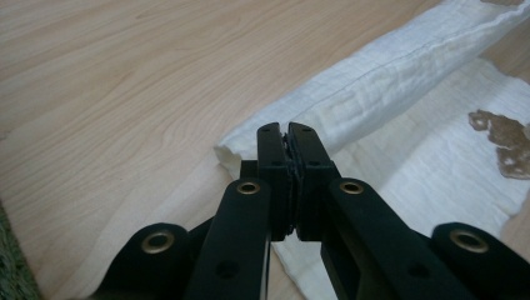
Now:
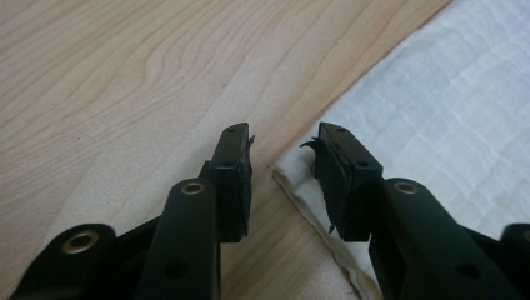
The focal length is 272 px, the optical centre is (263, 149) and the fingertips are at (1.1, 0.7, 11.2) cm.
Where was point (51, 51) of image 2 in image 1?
[108, 128]
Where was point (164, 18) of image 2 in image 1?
[175, 107]
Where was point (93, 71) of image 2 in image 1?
[131, 139]
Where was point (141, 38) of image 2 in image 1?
[162, 118]
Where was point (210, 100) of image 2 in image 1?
[201, 157]
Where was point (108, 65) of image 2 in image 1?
[140, 136]
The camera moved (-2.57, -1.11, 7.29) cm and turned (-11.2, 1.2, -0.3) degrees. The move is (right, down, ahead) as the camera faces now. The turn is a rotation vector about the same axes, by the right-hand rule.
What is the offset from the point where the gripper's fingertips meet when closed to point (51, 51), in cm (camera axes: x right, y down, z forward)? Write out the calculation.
In image 1: (108, 128)
Lens distortion: small
With the camera's turn undone = (108, 128) rotated by (11.2, -1.2, 0.3) degrees = (95, 71)
Disparity in x = 95 - 51 = 44 px
Pixels from centre = 95 - 263 = -168 px
Depth = (focal length · move right - pixels from centre · move ahead) / disparity = (272 · (-2.57) - (-168) · 7.29) / 44 = (-699.04 - (-1224.72)) / 44 = 525.68 / 44 = 11.9 cm
Right of the camera = (x - centre x) · depth / focal length = (51 - 263) · 11.9 / 272 = -9.3 cm
Down from the camera = (y - centre y) · depth / focal length = (51 - 149) · 11.9 / 272 = -4.3 cm
From the fingertips = (right, down, depth) - fingertips = (-9.3, -4.3, 11.9) - (1.1, 0.7, 11.2) = (-10.4, -5.0, 0.7) cm
Between the fingers? no
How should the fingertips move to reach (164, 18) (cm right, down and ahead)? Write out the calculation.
In image 1: (175, 107)
Lens distortion: small
With the camera's turn undone = (175, 107) rotated by (11.2, -1.2, 0.3) degrees = (164, 49)
Disparity in y = 49 - 18 = 31 px
Pixels from centre = 49 - 149 = -100 px
Depth = (focal length · move down - pixels from centre · move ahead) / disparity = (272 · (-1.11) - (-100) · 7.29) / 31 = (-301.92 - (-729)) / 31 = 427.08 / 31 = 13.8 cm
Right of the camera = (x - centre x) · depth / focal length = (164 - 263) · 13.8 / 272 = -5.0 cm
Down from the camera = (y - centre y) · depth / focal length = (18 - 149) · 13.8 / 272 = -6.6 cm
From the fingertips = (right, down, depth) - fingertips = (-5.0, -6.6, 13.8) - (1.1, 0.7, 11.2) = (-6.1, -7.3, 2.6) cm
Between the fingers? no
